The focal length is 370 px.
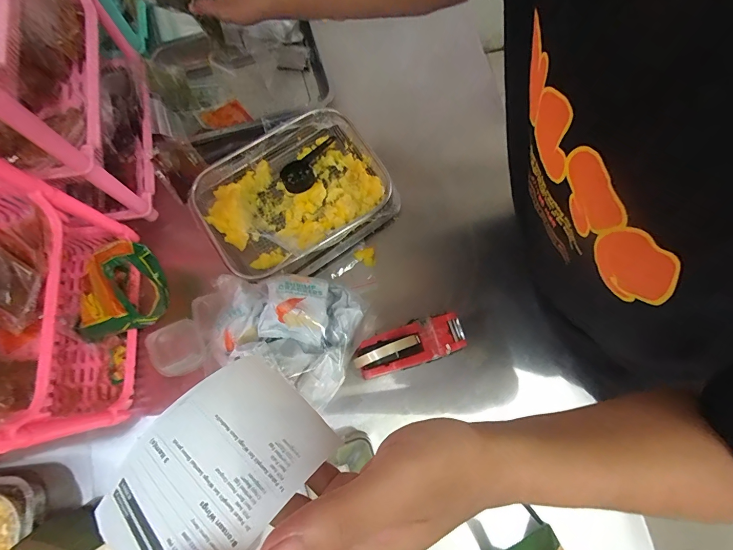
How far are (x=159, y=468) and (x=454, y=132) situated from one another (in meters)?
0.800

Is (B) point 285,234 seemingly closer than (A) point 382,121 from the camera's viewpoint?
Yes

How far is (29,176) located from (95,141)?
9.3cm

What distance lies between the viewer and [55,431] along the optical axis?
41.7cm

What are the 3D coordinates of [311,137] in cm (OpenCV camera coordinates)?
(-9.8, -24.1, 66.4)

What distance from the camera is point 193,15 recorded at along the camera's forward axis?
1.774 ft

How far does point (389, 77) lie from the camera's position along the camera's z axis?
30.08 inches

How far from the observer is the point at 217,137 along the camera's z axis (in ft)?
2.196

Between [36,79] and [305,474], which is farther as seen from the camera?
[36,79]

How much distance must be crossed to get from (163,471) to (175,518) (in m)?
0.022

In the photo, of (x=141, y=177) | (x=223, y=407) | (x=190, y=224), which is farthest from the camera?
(x=190, y=224)

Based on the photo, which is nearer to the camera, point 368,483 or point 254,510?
point 368,483

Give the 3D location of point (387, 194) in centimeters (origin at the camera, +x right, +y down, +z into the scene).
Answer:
(3.3, -12.7, 59.8)

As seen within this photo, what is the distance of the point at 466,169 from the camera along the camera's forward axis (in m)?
0.812

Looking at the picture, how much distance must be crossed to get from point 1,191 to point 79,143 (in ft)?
0.338

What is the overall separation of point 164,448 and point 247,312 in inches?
12.53

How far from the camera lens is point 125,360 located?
22.57 inches

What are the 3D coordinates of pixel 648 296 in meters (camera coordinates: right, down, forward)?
(0.176, 0.014, 0.233)

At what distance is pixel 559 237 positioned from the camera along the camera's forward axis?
0.329 metres

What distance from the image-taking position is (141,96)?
626 mm

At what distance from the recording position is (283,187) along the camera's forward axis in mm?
646

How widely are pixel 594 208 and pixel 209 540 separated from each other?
0.971 ft

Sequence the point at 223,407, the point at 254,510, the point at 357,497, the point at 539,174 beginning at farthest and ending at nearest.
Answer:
the point at 539,174
the point at 223,407
the point at 254,510
the point at 357,497
